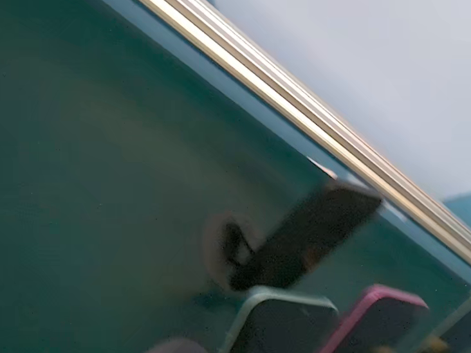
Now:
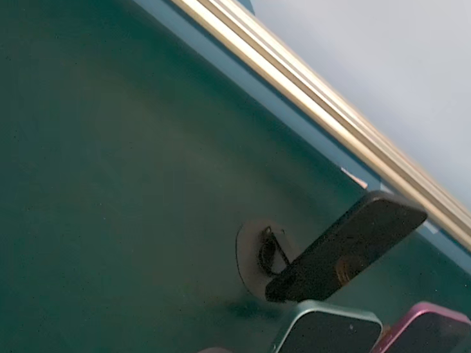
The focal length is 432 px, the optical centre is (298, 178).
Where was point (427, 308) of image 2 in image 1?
[381, 292]
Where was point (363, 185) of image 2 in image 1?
[331, 174]
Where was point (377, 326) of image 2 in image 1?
[331, 311]
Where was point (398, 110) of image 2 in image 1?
[363, 101]
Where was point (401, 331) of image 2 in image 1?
[358, 315]
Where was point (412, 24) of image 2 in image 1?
[372, 16]
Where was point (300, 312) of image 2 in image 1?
[255, 300]
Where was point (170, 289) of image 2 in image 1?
[133, 282]
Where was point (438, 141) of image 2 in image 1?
[403, 131]
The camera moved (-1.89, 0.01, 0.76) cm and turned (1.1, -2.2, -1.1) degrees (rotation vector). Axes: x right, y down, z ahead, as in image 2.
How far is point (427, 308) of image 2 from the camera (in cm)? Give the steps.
In image 1: (381, 292)
Lens distortion: small, but non-square pixels can throw off triangulation
Estimated depth: about 29.0 cm
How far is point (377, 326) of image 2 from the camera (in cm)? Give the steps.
In image 1: (331, 311)
Lens distortion: small, but non-square pixels can throw off triangulation
Estimated depth: about 27.0 cm
